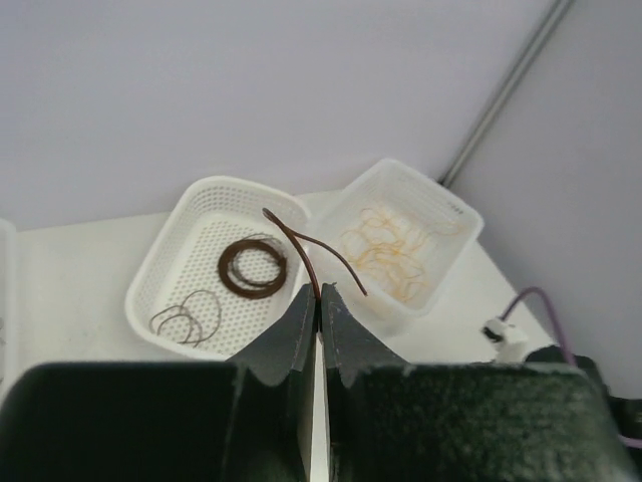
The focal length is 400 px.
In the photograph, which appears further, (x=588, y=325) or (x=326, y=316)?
(x=588, y=325)

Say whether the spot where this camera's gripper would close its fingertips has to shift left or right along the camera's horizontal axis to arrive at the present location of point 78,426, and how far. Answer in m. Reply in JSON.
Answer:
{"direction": "left", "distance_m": 0.018}

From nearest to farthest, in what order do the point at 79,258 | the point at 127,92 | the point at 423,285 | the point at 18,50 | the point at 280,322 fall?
the point at 280,322, the point at 18,50, the point at 127,92, the point at 79,258, the point at 423,285

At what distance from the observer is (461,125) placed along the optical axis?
950mm

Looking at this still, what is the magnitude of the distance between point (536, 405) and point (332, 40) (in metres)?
0.697

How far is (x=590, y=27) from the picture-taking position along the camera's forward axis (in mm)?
724

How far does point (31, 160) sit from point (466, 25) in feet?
2.529

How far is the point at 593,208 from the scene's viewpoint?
775mm

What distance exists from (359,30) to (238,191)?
0.360 m

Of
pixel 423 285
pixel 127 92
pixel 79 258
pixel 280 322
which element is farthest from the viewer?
pixel 423 285

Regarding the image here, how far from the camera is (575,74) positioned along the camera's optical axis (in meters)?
0.761

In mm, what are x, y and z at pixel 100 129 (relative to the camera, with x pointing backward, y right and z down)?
(-595, -339, -180)

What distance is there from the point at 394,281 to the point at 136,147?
0.537m

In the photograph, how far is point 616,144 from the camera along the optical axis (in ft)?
2.357

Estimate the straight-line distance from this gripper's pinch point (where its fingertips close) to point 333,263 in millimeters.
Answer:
582

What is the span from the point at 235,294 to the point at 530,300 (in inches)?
26.24

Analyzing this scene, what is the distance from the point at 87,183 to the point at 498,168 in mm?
882

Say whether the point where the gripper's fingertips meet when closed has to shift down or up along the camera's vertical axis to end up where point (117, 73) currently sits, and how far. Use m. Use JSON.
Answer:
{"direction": "up", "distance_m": 0.258}

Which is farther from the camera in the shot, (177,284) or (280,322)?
(177,284)

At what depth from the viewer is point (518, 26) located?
0.771 metres

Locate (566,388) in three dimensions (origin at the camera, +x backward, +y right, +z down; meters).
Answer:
(-0.032, 0.020, 0.012)

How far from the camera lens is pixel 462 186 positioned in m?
1.067

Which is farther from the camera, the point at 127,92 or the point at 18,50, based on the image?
the point at 127,92

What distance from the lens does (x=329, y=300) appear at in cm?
12.4

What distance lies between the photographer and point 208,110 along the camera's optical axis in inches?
25.39

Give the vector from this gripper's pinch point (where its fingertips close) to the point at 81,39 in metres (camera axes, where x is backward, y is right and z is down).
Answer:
(-0.343, -0.304, -0.279)

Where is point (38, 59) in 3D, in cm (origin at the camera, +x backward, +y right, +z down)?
(-49.1, -35.9, -23.6)
